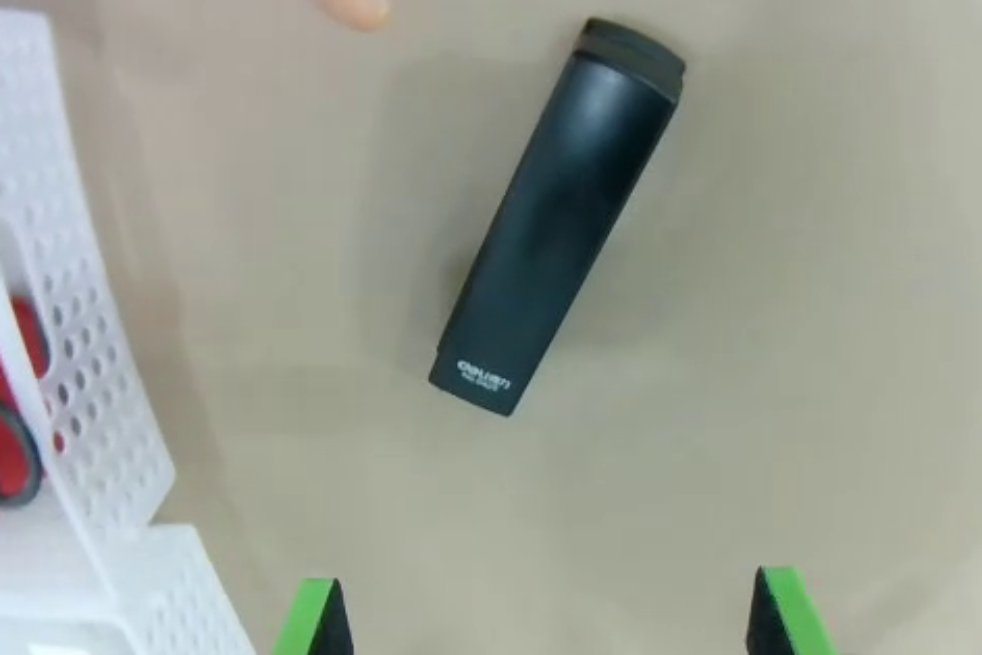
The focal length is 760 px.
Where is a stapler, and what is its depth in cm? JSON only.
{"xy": [560, 242], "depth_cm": 18.8}
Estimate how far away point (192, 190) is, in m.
0.238
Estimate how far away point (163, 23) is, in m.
0.215
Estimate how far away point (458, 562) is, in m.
0.291
